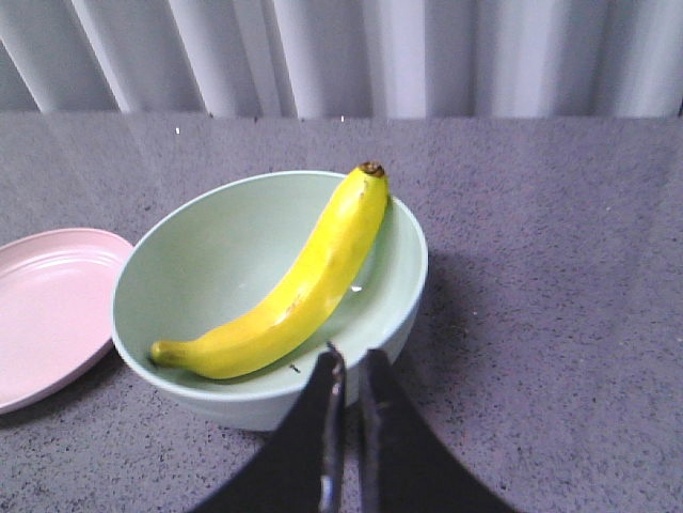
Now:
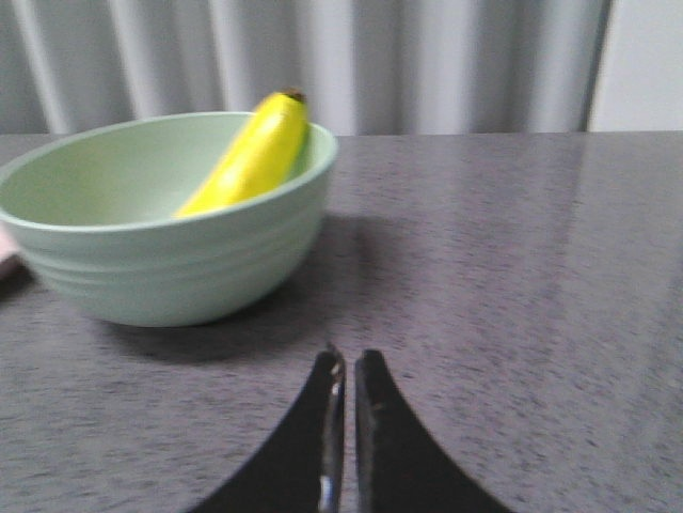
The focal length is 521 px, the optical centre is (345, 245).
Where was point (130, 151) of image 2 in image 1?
[220, 215]
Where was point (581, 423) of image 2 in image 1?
out of view
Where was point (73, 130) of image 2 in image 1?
[140, 111]
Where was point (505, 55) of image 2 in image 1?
[599, 31]
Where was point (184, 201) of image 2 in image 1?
[271, 254]
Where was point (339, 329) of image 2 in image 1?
[433, 419]
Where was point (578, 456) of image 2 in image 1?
out of view
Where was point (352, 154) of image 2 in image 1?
[426, 151]
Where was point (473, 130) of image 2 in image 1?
[556, 112]
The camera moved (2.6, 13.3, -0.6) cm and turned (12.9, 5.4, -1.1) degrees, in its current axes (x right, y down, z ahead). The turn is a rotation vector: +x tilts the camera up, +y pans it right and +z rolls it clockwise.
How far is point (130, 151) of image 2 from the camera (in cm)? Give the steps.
Match in image 1: (220, 215)
Lens distortion: small
With the camera's turn undone = (220, 215) rotated by (-12.9, -5.4, 1.1) degrees = (164, 331)
Shift in y = 331 - 151 = 180 px
Pixels from centre = 331 - 245 = 86 px
Depth = (focal length * move down - pixels from centre * move ahead) / shift = (521 * 13.3 - 86 * (-0.6)) / 180 = (6929.3 - (-51.6)) / 180 = 6980.9 / 180 = 38.8 cm
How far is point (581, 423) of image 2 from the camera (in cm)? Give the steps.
Match in image 1: out of view, so can't triangulate
Estimated depth ≈ 24.0 cm
